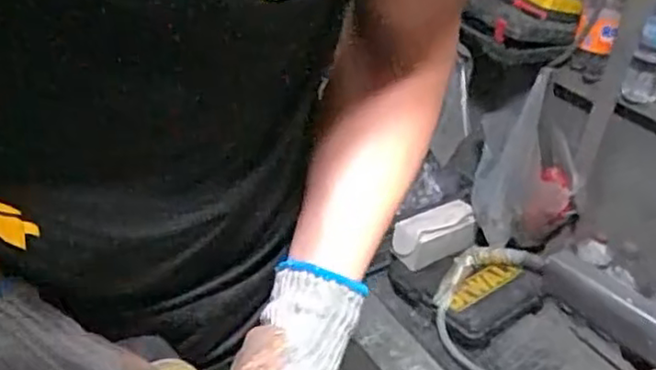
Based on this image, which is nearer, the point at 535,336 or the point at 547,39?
the point at 547,39

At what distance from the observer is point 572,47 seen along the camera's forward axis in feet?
4.270

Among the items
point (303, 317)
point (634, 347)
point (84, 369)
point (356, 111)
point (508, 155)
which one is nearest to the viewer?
point (84, 369)

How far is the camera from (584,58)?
4.464 feet

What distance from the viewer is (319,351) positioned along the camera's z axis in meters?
0.368

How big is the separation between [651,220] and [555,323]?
32.0cm

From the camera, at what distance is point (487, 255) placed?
2.116 feet

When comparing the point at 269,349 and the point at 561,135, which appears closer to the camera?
the point at 269,349

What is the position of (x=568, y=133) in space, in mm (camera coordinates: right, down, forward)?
(511, -108, 1402)

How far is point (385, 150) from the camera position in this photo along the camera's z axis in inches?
16.31

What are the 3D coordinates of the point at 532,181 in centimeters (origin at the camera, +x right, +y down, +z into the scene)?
(45.0, -0.7, 145.1)

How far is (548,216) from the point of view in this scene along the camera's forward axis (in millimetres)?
1424

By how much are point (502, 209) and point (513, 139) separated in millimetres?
161

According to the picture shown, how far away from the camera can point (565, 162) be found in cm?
140.8

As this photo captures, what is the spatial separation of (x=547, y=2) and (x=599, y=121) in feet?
0.875

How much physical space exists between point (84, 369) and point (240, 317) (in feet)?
0.458

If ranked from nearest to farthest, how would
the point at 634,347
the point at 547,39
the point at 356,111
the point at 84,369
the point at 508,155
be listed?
the point at 84,369 → the point at 356,111 → the point at 634,347 → the point at 547,39 → the point at 508,155

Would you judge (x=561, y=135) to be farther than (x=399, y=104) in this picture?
Yes

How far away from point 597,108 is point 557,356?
554 millimetres

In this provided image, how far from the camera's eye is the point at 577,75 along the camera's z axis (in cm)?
137.4

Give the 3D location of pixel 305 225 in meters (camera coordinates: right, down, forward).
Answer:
(-0.014, 0.026, 0.418)

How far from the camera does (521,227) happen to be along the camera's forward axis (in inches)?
57.98

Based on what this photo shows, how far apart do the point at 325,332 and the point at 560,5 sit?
1.134m
